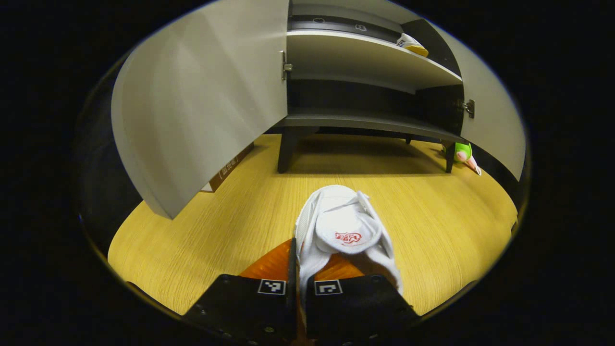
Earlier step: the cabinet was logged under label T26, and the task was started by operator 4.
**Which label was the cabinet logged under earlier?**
T26

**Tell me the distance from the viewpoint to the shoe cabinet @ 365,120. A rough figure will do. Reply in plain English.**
I'd estimate 0.23 metres.

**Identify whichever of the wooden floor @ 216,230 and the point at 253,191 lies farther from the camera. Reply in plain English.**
The point at 253,191 is farther.

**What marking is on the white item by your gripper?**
A red logo

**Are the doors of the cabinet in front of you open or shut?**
The cabinet doors are open.

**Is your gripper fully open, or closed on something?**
Closed on a white item

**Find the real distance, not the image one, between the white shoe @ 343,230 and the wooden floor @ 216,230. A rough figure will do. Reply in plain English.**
Roughly 0.18 metres.

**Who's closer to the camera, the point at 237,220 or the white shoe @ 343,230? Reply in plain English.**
The white shoe @ 343,230, I think.

